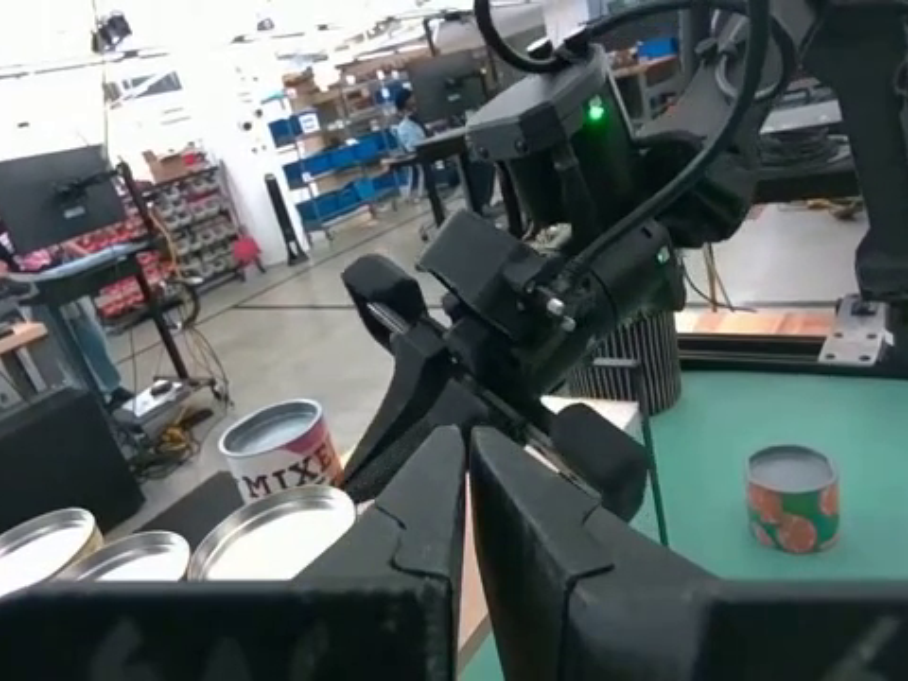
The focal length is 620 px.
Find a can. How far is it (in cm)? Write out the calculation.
Position in the image: (277, 445)
Opposite edges: (229, 469), (329, 435)
Span in pixels = √((329 − 229)² + (469 − 435)²) = 106 px
Real span ≈ 6.0 cm
Distance = focal length × real span ÷ span in pixels = 620 × 6.0 ÷ 106 = 35.1 cm
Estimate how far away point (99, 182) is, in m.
3.15
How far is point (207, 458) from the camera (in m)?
2.84
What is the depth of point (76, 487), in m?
2.37
